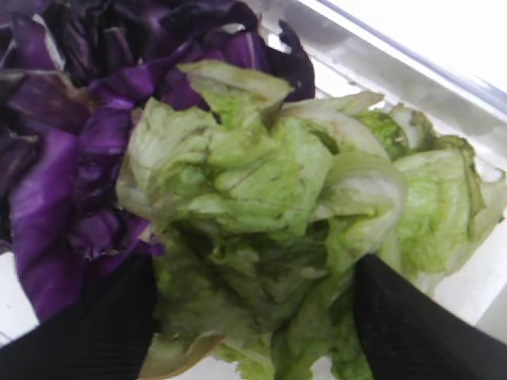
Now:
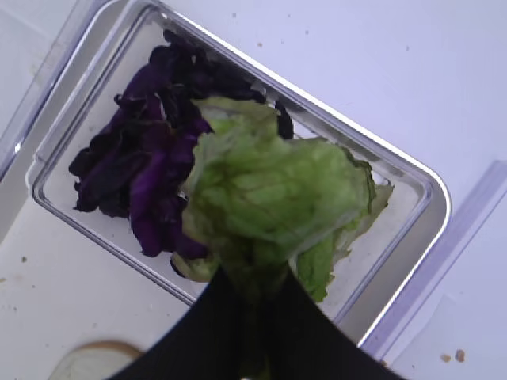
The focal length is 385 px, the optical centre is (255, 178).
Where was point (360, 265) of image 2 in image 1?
hidden
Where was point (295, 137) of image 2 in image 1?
[319, 94]
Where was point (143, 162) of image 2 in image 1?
[29, 157]
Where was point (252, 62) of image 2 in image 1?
out of view
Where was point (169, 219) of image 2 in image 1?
[103, 252]
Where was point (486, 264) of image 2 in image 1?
out of view
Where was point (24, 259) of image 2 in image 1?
out of view
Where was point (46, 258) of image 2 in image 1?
out of view
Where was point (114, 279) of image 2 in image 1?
hidden
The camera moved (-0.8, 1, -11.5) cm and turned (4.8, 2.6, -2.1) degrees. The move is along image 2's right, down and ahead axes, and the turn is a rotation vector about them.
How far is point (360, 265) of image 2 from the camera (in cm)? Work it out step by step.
In image 1: hidden, so can't triangulate
Estimated depth ~ 26.3 cm
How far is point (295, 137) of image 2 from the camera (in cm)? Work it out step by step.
In image 1: (319, 94)
Lens distortion: small
Without the rotation = (319, 94) rotated by (-4.8, -2.6, 2.1) degrees = (303, 130)
Parallax in x = 303 - 295 = 8 px, too small to triangulate
Estimated depth ~ 25.7 cm
